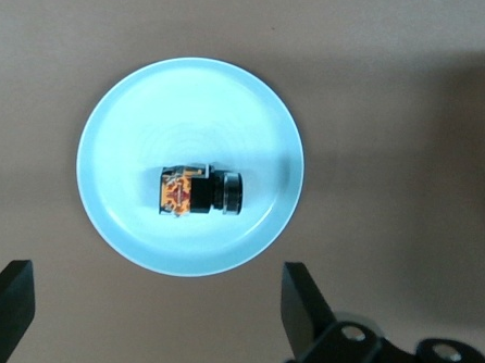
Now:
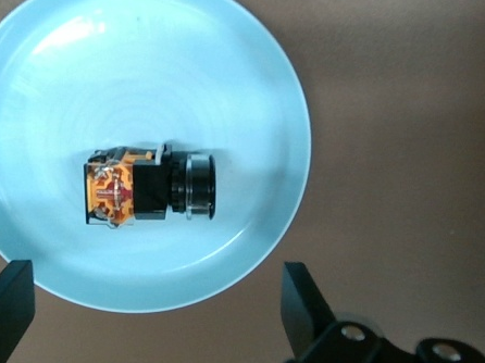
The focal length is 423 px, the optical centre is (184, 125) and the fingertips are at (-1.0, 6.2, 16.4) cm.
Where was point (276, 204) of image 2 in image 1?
[280, 207]
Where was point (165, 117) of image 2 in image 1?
[210, 147]
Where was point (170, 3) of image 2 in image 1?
[216, 77]
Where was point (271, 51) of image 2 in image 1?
[279, 108]
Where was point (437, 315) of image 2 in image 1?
[388, 292]
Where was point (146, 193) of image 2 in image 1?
[198, 195]
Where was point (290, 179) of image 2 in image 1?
[290, 190]
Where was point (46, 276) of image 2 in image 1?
[129, 248]
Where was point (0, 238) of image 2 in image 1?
[100, 222]
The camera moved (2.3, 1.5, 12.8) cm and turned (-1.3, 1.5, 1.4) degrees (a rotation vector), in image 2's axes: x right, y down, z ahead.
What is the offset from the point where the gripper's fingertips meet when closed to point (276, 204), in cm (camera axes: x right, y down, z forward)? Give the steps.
Match in image 1: (280, 207)
Lens distortion: small, but the parallax is too slight for a reliable depth
Depth by eye ≈ 23.7 cm
Right of the camera = (x - centre x) × depth / focal length = (276 - 184) × 23.7 / 423 = 5.2 cm
Down from the camera = (y - centre y) × depth / focal length = (204 - 125) × 23.7 / 423 = 4.4 cm
Offset = (right, down, depth) - fingertips = (5.2, 4.4, 23.7) - (-1.0, 6.2, 16.4) = (6.2, -1.8, 7.3) cm
If I closed now, would that point be between the fingertips? no
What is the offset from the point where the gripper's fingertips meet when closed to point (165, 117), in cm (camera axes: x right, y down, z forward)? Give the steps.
Match in image 1: (210, 147)
Lens distortion: small
Corrected for the turn = (210, 147) rotated by (1.3, -1.5, -1.4) degrees = (199, 137)
Parallax in x = 199 - 165 = 34 px
Pixels from centre = 199 - 184 = 15 px
Depth = (focal length × move right - pixels from centre × move ahead) / parallax = (423 × 2.3 - 15 × 12.8) / 34 = (972.9 - 192) / 34 = 780.9 / 34 = 23.0 cm
Right of the camera = (x - centre x) × depth / focal length = (165 - 184) × 23.0 / 423 = -1.0 cm
Down from the camera = (y - centre y) × depth / focal length = (117 - 125) × 23.0 / 423 = -0.4 cm
Offset = (right, down, depth) - fingertips = (-1.0, -0.4, 23.0) - (-1.0, 6.2, 16.4) = (0.0, -6.6, 6.6) cm
If I closed now, would that point be between the fingertips? no
